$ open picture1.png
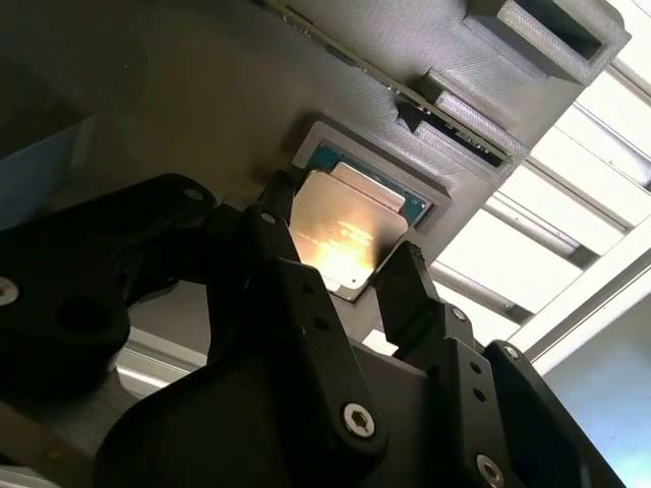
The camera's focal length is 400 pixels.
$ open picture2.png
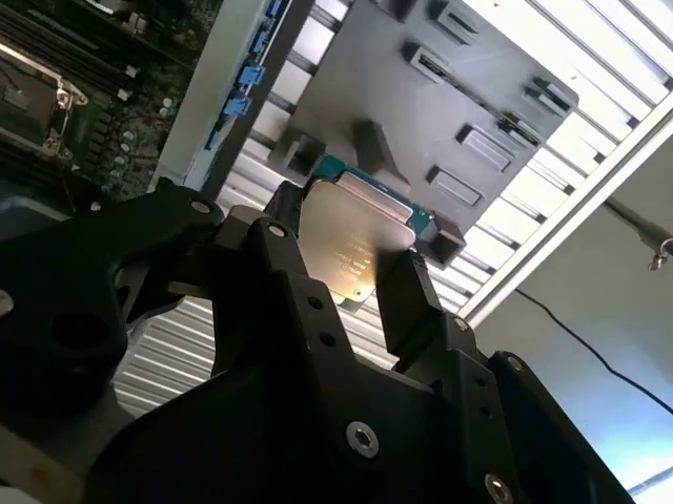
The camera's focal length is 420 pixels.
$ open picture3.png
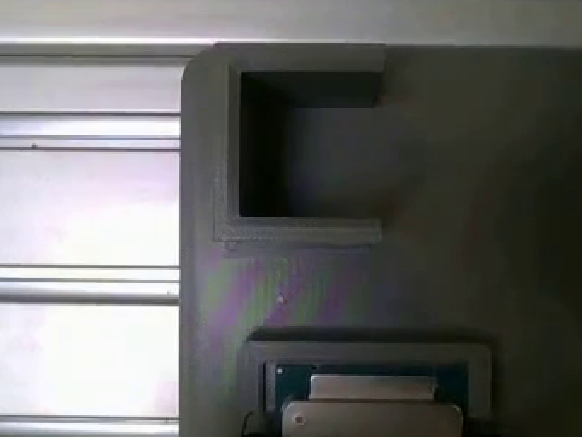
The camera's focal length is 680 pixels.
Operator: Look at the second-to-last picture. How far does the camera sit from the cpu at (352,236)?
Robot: 145 mm
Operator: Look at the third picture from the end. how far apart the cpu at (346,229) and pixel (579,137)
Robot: 96 mm
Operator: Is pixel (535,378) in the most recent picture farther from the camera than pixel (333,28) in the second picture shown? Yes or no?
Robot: no
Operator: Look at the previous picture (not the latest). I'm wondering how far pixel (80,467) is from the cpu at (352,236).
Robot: 104 mm
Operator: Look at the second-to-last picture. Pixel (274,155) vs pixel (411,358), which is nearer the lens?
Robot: pixel (411,358)
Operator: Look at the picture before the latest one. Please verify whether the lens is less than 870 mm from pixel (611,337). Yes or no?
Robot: no
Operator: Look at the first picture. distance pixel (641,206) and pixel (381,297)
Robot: 119 mm
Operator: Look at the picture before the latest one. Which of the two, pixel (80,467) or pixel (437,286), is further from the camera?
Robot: pixel (437,286)
